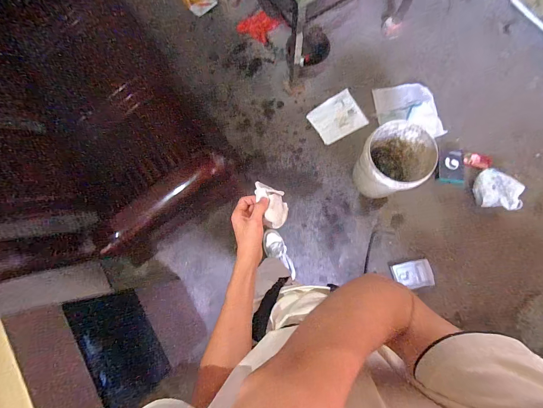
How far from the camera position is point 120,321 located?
717 millimetres

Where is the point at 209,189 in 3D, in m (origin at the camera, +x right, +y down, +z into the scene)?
(-0.298, -0.071, 1.316)

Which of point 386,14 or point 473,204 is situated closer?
point 473,204

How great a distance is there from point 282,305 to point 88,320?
0.463 metres

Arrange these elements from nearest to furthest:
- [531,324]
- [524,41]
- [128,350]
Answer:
[128,350], [531,324], [524,41]

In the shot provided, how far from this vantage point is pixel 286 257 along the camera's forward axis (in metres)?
1.208

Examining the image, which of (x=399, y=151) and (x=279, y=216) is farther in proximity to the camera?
(x=399, y=151)

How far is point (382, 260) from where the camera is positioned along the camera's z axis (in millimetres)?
1248

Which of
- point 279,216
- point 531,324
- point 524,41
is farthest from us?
point 524,41

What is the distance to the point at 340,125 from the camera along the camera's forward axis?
1339mm

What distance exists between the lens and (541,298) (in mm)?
1086

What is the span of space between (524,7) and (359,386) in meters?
1.779

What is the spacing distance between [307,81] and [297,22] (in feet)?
1.205

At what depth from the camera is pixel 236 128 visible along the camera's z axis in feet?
4.429

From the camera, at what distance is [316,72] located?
4.559ft

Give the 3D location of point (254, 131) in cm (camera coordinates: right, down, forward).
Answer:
(-8.6, -35.8, 135.6)

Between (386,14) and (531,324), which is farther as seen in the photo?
(386,14)

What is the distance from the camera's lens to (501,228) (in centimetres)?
115.1

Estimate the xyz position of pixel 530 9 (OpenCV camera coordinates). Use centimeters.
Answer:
(115.0, -86.1, 121.7)

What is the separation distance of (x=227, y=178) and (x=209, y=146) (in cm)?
17.0

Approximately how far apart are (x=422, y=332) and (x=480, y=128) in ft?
5.051

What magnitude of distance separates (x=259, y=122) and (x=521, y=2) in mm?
1290

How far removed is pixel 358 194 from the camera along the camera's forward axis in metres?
1.273
